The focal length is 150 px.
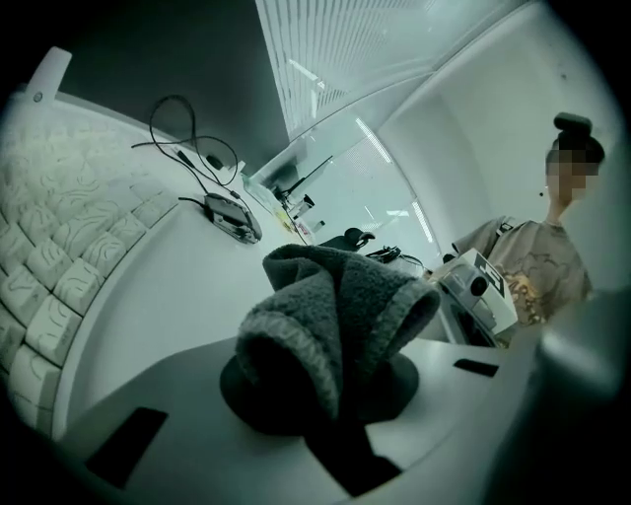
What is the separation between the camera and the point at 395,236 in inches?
82.10

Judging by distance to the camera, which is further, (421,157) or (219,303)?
(421,157)

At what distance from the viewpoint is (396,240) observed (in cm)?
210.2

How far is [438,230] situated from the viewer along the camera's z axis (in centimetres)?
194.7

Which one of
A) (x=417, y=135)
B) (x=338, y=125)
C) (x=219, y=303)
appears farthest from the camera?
(x=417, y=135)

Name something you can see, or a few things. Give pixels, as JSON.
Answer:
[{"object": "dark grey cloth", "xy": [330, 330]}]

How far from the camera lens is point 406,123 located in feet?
4.04

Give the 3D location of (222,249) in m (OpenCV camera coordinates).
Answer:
(-0.126, -0.002, 0.184)

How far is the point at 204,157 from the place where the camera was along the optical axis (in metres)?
0.30

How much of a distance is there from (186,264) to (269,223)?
35.7 centimetres

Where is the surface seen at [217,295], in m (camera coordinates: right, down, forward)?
(-0.099, 0.045, 0.132)

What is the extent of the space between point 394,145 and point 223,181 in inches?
87.15

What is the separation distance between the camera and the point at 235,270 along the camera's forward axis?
7.16 inches

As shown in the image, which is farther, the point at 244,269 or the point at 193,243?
the point at 244,269

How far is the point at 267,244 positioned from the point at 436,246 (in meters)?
2.81

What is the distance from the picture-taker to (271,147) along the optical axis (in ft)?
1.64

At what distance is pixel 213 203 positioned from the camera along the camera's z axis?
0.19m

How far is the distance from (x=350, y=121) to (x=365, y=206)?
124.9 cm
